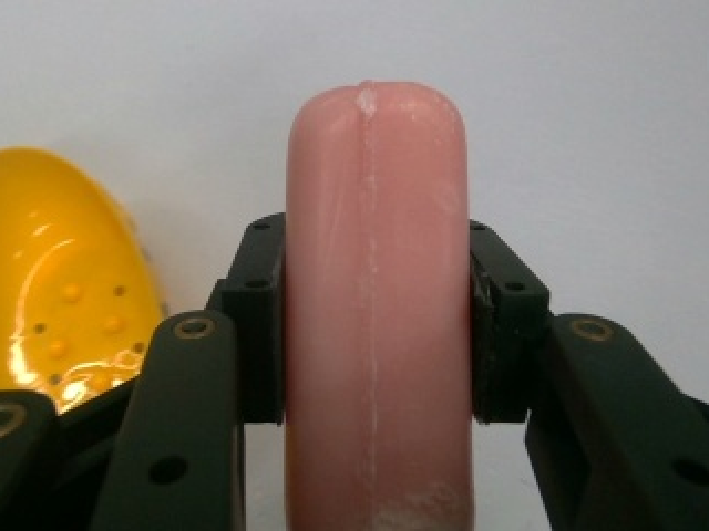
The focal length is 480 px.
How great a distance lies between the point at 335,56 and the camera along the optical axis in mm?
245

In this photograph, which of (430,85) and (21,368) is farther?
(430,85)

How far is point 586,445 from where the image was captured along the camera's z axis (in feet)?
0.203

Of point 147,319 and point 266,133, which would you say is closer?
point 147,319

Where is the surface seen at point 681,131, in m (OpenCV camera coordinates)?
(0.164, -0.067, 0.247)

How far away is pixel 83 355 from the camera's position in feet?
0.575

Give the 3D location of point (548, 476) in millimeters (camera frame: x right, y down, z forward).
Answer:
(30, 33, 76)

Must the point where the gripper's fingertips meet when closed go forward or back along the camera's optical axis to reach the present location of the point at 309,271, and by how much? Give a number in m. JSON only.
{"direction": "back", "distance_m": 0.029}

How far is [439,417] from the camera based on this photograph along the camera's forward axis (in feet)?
0.253

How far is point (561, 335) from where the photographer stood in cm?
7.5

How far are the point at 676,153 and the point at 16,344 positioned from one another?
0.996 ft

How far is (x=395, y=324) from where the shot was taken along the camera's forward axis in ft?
0.250

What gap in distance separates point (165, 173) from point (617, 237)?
213mm

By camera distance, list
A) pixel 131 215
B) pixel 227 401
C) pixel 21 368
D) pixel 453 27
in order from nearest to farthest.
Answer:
pixel 227 401
pixel 21 368
pixel 131 215
pixel 453 27

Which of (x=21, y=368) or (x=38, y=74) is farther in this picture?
(x=38, y=74)

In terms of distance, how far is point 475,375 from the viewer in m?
0.084

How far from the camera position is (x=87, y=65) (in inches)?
9.13

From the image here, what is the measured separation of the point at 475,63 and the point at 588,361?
21.9cm

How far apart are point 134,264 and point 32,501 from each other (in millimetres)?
139

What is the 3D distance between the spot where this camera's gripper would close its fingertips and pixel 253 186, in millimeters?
127

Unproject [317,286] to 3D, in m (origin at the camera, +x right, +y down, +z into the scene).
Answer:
(-0.006, 0.003, 0.078)

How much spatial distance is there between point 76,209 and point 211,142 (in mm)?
74

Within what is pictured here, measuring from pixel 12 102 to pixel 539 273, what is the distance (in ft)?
0.857

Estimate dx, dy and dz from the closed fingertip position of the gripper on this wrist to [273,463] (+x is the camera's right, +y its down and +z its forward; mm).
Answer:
(-32, 83, 82)

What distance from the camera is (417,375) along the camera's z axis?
0.077 m

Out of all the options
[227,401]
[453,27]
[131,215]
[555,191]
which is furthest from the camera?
[453,27]

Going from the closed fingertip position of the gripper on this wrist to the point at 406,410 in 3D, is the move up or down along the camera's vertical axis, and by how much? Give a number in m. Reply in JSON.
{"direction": "down", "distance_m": 0.027}
